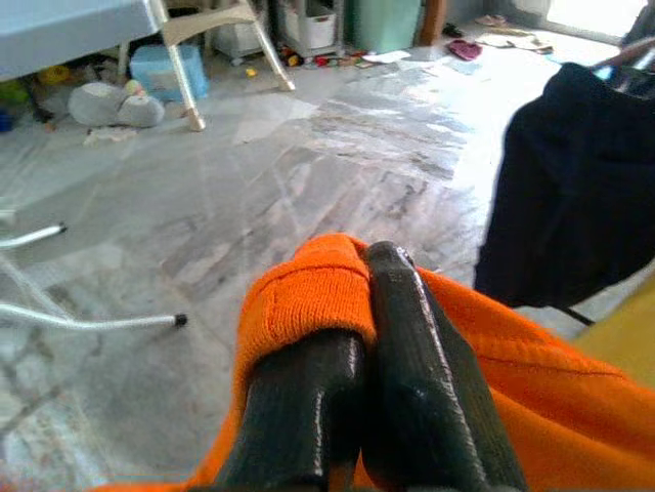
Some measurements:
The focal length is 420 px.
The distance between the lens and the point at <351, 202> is 1.38 m.
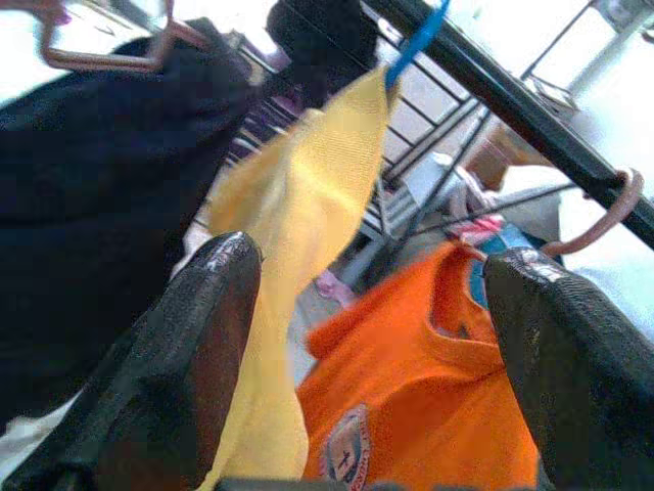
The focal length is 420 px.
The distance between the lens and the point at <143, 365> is 0.06 m.
